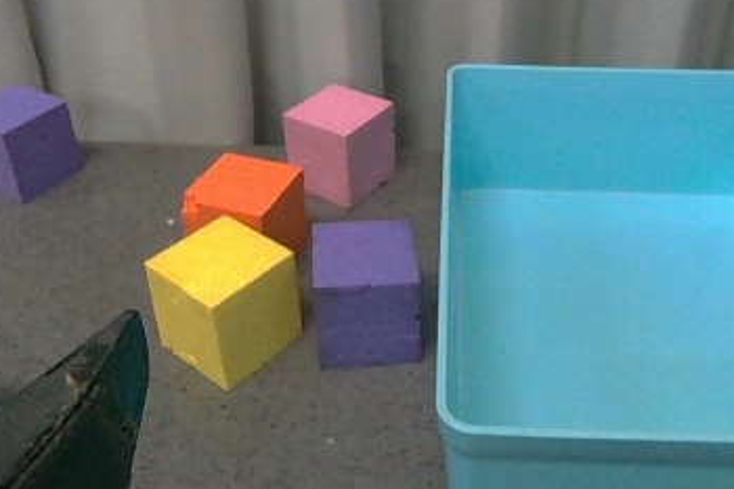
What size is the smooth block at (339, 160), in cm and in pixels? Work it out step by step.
Physical size ≈ 9.3 cm
Opposite edges: (339, 84), (339, 204)
Size in the image = 204 − 84 = 120 px
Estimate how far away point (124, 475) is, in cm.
9.3
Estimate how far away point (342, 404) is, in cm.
44.9
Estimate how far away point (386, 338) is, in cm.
46.1
